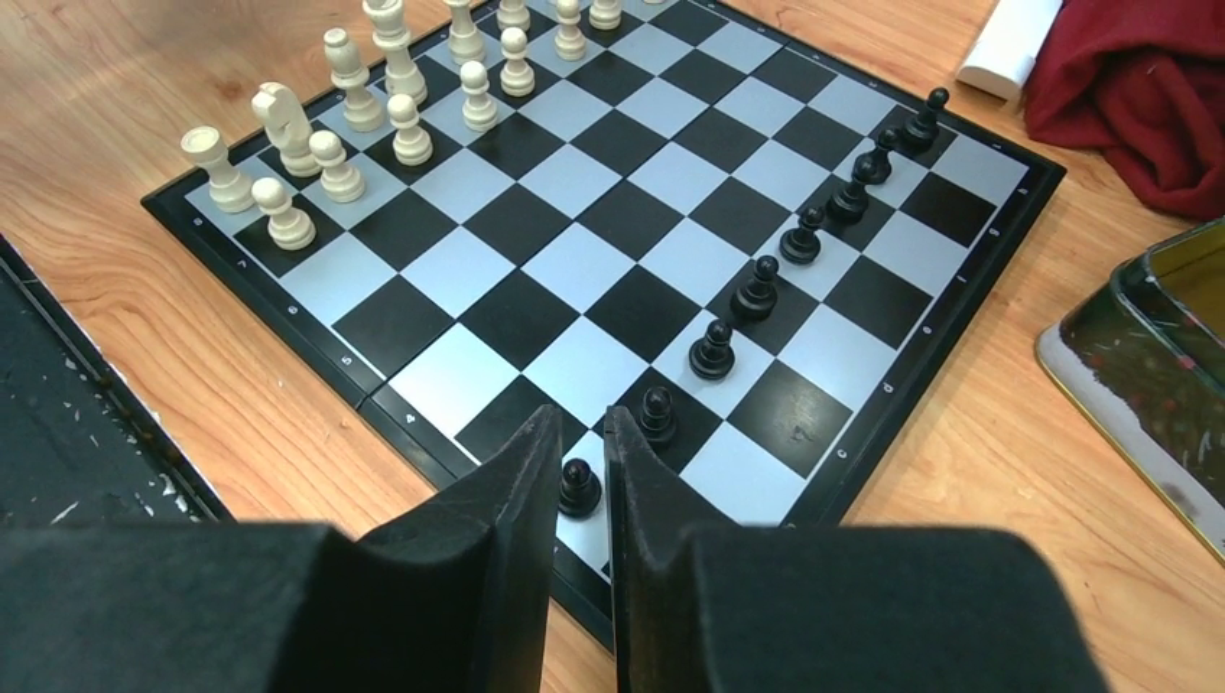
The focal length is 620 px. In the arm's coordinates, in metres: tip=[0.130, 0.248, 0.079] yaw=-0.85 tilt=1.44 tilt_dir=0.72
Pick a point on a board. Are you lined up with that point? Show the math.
Board: at (516, 282)
Spot straight below the gripper: (585, 488)
Offset right in the image ≈ -0.028 m
Offset up in the image ≈ 0.082 m
Image right, in the arm's axes = (cos(yaw), sin(yaw)) = (cos(-0.85), sin(-0.85)) = (0.660, -0.751)
Image up, in the arm's axes = (-sin(yaw), cos(yaw)) = (0.751, 0.660)
Move = offset right · image right + offset up · image up = -0.028 · (0.660, -0.751) + 0.082 · (0.751, 0.660) = (0.043, 0.075) m
Target = tip + move = (0.130, 0.248) + (0.043, 0.075) = (0.173, 0.323) m
Length of the move = √(0.043² + 0.075²) = 0.086 m
Lined up (within 0.02 m)? 0.086 ≥ 0.02, so no
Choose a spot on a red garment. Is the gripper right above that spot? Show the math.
Red garment: at (1124, 87)
Spot straight below the gripper: (585, 488)
Offset right in the image ≈ 0.239 m
Offset up in the image ≈ 0.186 m
Image right, in the arm's axes = (cos(yaw), sin(yaw)) = (cos(-0.85), sin(-0.85)) = (0.660, -0.751)
Image up, in the arm's axes = (-sin(yaw), cos(yaw)) = (0.751, 0.660)
Move = offset right · image right + offset up · image up = 0.239 · (0.660, -0.751) + 0.186 · (0.751, 0.660) = (0.297, -0.057) m
Target = tip + move = (0.130, 0.248) + (0.297, -0.057) = (0.427, 0.191) m
Length of the move = √(0.297² + (-0.057)²) = 0.302 m
Lined up (within 0.02 m)? 0.302 ≥ 0.02, so no
